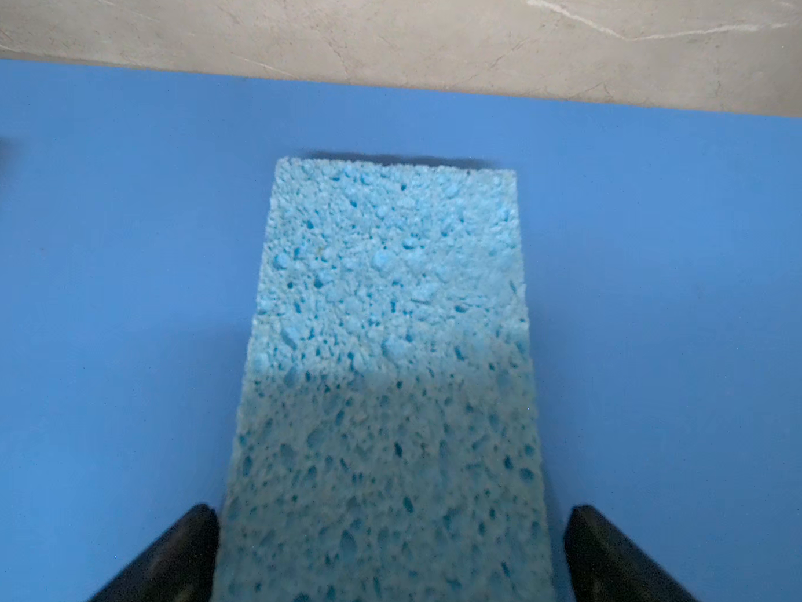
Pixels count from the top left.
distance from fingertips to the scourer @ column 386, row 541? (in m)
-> 0.009 m.
